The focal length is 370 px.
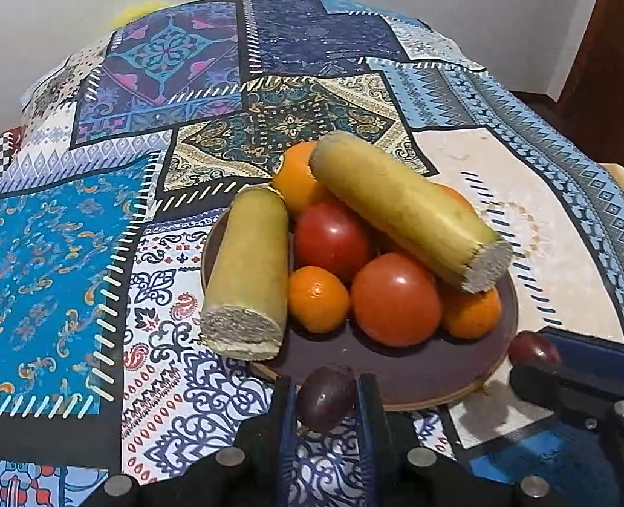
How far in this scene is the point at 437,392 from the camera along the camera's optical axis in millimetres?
159

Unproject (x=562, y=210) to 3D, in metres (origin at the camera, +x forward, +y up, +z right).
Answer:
(0.260, 0.041, 0.208)

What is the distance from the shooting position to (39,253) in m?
0.234

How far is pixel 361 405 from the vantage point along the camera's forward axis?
0.322 feet

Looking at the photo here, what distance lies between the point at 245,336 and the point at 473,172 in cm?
25.4

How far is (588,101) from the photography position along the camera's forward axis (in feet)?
5.046

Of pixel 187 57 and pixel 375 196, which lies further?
pixel 187 57

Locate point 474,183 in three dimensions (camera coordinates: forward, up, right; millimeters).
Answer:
(295, 63, 139)

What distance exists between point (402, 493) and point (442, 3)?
5.706 feet

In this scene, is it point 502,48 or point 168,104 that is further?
point 502,48

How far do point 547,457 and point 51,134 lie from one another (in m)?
0.529

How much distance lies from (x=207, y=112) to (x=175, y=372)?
0.945 feet

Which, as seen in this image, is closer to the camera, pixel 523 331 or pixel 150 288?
pixel 523 331

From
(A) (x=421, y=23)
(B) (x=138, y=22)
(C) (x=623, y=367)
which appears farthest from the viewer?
(A) (x=421, y=23)

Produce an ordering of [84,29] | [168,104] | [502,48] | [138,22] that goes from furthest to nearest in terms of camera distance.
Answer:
1. [502,48]
2. [84,29]
3. [138,22]
4. [168,104]

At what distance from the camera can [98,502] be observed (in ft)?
0.177

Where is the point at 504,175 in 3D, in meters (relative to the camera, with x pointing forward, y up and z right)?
(0.297, 0.073, 0.171)

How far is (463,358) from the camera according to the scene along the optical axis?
18.3cm

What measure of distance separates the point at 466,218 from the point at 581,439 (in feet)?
0.490

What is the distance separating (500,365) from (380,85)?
0.335 m

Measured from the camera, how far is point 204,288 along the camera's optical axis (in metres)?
0.190

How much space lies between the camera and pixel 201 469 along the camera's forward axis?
0.070 metres

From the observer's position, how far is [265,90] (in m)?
0.383
